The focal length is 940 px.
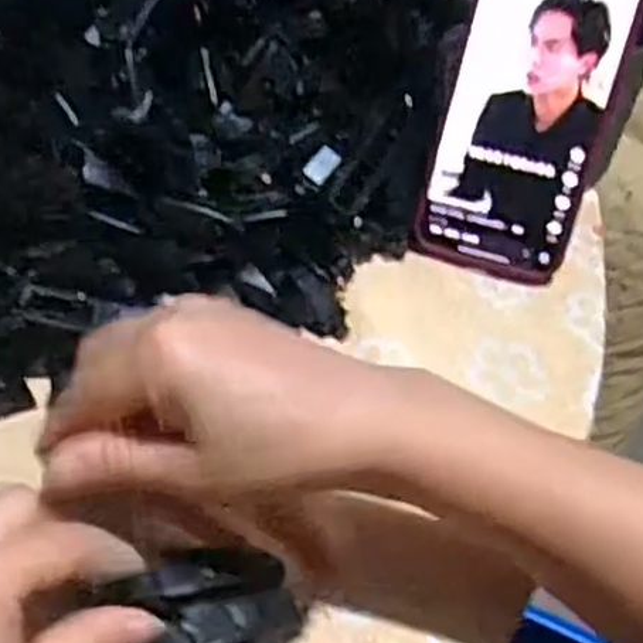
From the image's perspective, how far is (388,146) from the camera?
47.0cm

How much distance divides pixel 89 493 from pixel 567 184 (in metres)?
0.273

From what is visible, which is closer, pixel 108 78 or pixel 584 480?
pixel 584 480

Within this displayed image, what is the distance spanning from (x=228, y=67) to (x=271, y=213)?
0.360ft

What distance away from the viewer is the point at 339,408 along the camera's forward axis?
0.991 feet

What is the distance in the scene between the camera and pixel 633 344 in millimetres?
1070

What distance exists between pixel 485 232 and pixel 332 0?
0.495 feet

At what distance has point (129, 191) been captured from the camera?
430 millimetres

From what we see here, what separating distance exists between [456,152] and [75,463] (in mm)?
250

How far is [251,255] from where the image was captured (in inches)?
17.20

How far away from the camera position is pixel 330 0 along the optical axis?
20.12 inches

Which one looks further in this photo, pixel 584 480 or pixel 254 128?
pixel 254 128

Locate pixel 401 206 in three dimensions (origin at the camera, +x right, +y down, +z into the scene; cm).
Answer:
(3.9, -5.5, 46.4)

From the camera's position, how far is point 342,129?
47.8cm

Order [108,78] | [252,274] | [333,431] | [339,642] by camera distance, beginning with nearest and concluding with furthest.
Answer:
[333,431] < [339,642] < [252,274] < [108,78]

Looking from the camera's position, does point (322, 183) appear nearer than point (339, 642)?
No

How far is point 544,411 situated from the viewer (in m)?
0.417

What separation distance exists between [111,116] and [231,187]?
7.4cm

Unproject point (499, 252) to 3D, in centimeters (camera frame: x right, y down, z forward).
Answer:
(8.8, -3.3, 47.0)

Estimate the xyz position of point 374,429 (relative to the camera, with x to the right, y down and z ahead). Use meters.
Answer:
(0.017, 0.035, 0.300)

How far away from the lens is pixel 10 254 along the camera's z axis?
0.413 metres

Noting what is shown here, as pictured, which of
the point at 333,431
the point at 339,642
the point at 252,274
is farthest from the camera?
the point at 252,274

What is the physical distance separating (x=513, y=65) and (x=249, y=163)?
131mm
